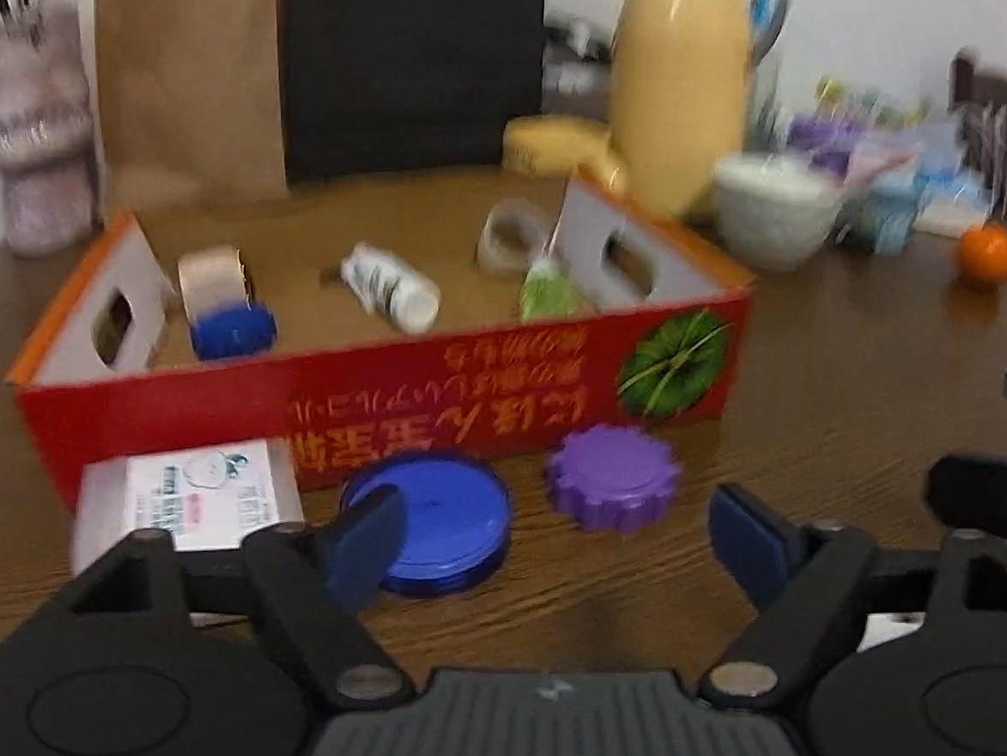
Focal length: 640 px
**To have a horizontal scan of the image reach the purple toothed lid at (615, 478) only after the white packet at (194, 503), should it begin at the right or left edge?**
left

**If a gripper meant to grasp the rightmost of the blue lid at (434, 521) or the white packet at (194, 503) in the image slipped onto the other one, which did it end up grasping?**
the white packet

